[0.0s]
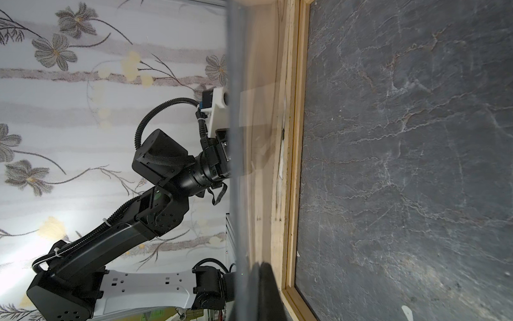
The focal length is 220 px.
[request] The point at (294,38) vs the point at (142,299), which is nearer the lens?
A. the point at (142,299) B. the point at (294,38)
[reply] B. the point at (294,38)
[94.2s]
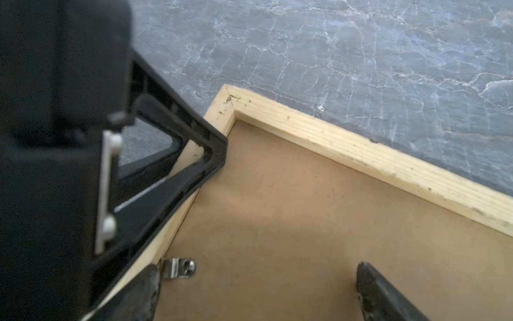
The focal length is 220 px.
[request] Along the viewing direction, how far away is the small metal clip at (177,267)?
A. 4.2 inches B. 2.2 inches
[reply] A. 4.2 inches
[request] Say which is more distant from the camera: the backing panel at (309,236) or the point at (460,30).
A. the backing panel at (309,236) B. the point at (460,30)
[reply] B. the point at (460,30)
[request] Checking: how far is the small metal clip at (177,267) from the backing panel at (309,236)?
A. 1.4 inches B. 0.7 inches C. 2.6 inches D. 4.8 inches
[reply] C. 2.6 inches
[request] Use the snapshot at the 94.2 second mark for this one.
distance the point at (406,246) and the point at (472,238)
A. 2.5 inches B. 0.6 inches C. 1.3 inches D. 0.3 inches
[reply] C. 1.3 inches
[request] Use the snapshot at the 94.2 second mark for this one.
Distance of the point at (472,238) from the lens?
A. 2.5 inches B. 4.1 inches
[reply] B. 4.1 inches
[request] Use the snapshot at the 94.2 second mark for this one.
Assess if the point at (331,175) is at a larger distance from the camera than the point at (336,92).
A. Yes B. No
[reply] B. No
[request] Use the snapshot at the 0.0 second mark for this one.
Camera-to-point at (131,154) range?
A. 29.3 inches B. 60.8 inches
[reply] A. 29.3 inches
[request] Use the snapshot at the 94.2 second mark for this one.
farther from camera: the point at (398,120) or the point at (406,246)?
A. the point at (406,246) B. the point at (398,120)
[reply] B. the point at (398,120)
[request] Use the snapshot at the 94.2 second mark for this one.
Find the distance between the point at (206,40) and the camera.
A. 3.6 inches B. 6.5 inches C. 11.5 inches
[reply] B. 6.5 inches
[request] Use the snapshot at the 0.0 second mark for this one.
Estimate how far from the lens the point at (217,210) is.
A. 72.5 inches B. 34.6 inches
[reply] B. 34.6 inches
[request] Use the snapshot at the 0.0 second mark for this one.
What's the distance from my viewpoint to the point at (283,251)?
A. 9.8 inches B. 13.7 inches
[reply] B. 13.7 inches
